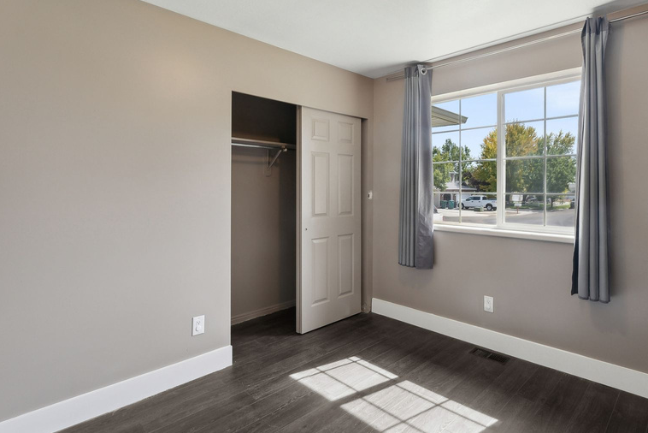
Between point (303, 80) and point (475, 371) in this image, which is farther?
point (303, 80)

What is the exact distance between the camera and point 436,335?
3.35m

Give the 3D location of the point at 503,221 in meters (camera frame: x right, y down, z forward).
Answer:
(1.50, 0.03, 3.00)

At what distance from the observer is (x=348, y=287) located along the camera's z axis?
3.85 meters

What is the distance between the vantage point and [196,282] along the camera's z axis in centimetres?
276

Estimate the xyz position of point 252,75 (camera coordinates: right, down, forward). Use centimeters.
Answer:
(-54, -111, 292)

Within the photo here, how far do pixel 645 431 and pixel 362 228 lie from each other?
2.62 meters

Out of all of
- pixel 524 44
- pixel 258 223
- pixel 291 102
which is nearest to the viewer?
pixel 524 44

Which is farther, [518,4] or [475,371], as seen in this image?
[475,371]

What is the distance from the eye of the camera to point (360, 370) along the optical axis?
278 cm

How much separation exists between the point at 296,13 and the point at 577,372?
312 cm

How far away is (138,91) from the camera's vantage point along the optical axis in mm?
2406

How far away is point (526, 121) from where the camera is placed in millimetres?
2777

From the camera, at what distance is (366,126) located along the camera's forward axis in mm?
3874

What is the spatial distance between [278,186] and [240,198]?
0.46m

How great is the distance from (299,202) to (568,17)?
2.47 meters

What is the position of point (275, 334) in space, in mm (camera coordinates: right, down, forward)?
(-406, 1032, 3483)

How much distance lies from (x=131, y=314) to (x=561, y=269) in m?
2.89

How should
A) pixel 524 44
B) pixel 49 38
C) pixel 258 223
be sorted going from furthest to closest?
pixel 258 223, pixel 524 44, pixel 49 38

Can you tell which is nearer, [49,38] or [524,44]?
[49,38]

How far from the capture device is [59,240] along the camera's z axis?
2213mm

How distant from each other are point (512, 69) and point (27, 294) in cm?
345

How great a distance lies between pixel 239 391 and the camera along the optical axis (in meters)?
2.57
